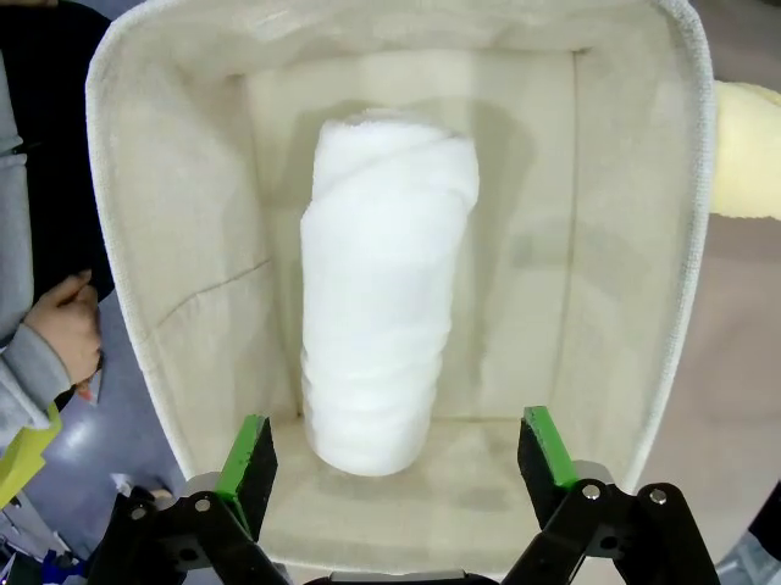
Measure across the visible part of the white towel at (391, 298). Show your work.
Physical size ≈ 7.8 cm
Endpoints: (303, 281), (450, 310)
Size in pixels = √((450 - 303)² + (310 - 281)²) = 150 px
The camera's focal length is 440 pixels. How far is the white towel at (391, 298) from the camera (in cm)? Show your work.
Distance from the camera = focal length × physical size / size in pixels = 440 × 7.8 / 150 = 22.9 cm
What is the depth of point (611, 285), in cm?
20.4
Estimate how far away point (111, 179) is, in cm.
14.7
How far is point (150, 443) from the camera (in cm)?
142.4
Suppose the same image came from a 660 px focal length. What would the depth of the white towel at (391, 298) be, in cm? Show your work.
Distance from the camera = focal length × physical size / size in pixels = 660 × 7.8 / 150 = 34.3 cm
